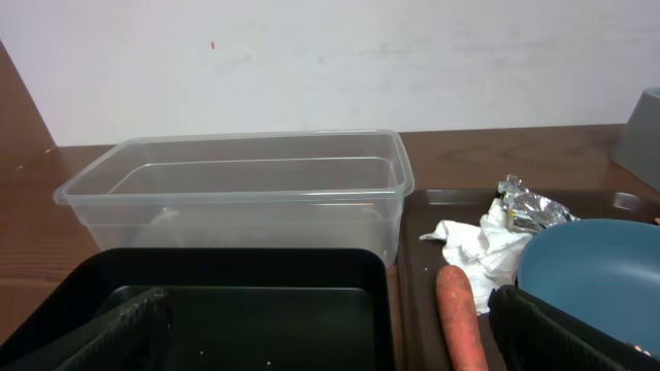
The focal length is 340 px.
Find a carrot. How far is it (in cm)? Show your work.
Pixel: (457, 314)
Edge pixels: (440, 323), (477, 316)
Apparent size = sqrt((477 - 440)**2 + (323 - 316)**2) = 38 px
True size ~ 2.7 cm
Distance = focal length * true size / apparent size = 340 * 2.7 / 38 = 24.2 cm
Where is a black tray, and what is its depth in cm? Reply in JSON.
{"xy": [237, 298], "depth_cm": 30.3}
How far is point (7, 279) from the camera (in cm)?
34.3
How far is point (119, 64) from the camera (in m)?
0.562
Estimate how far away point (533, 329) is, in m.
0.077
